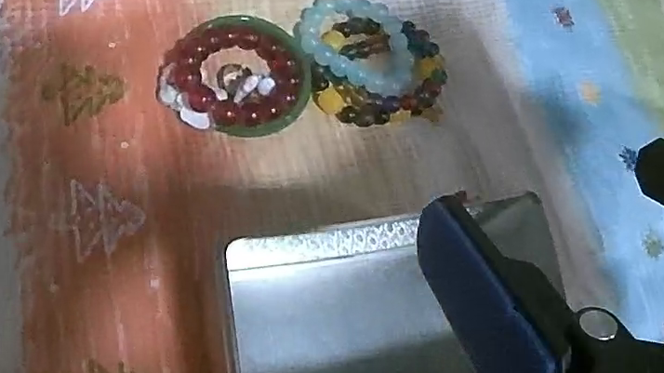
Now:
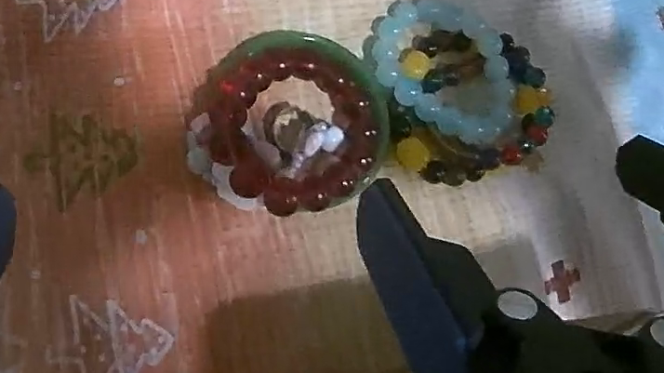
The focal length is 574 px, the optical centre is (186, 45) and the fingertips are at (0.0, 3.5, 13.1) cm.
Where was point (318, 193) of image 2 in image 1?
[252, 116]
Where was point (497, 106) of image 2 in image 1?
[398, 69]
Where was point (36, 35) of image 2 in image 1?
[54, 10]
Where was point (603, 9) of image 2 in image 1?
[497, 6]
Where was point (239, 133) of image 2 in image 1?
[198, 81]
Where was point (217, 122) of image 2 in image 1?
[182, 71]
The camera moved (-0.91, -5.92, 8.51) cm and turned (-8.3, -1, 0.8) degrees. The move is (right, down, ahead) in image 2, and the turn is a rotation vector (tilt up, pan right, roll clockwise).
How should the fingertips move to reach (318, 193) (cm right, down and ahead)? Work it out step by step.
In image 1: (252, 116)
Lens distortion: small
With the camera's turn undone = (252, 116) rotated by (8.3, 1, -0.8) degrees = (262, 32)
Shift in y = 32 − 193 = -161 px
Pixels from centre = 32 − 45 = -13 px
Depth = (focal length × move down − pixels from centre × move ahead) ÷ shift = (574 × (-5.92) − (-13) × 8.51) ÷ (-161) = (-3398.08 − (-110.63)) ÷ (-161) = -3287.45 ÷ (-161) = 20.4 cm
Right of the camera ≈ 4.9 cm
Down from the camera ≈ 5.5 cm
From the fingertips = (right, down, depth) − fingertips = (4.9, 5.5, 20.4) − (0.0, 3.5, 13.1) = (4.9, 2.0, 7.3) cm
If I closed now, would that point be between the fingertips? no
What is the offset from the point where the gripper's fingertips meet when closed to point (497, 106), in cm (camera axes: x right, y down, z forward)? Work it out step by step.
In image 1: (398, 69)
Lens distortion: large, but it has little effect on this depth
With the camera's turn undone = (398, 69) rotated by (8.3, 1, -0.8) degrees = (410, -18)
Shift in y = -18 − 106 = -124 px
Pixels from centre = -18 − 45 = -63 px
Depth = (focal length × move down − pixels from centre × move ahead) ÷ shift = (574 × (-5.92) − (-63) × 8.51) ÷ (-124) = (-3398.08 − (-536.13)) ÷ (-124) = -2861.95 ÷ (-124) = 23.1 cm
Right of the camera ≈ 14.0 cm
Down from the camera ≈ 2.7 cm
From the fingertips = (right, down, depth) − fingertips = (14.0, 2.7, 23.1) − (0.0, 3.5, 13.1) = (14.0, -0.8, 10.0) cm
If I closed now, would that point be between the fingertips? no
